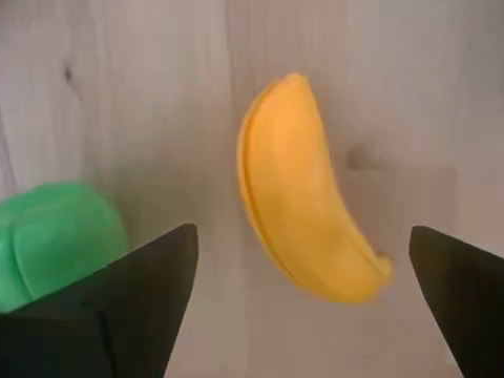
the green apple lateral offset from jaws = left 3.3 in
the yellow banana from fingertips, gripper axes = left 0.1 in; up 0.5 in; forward 0.6 in
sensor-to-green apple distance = 4.2 in
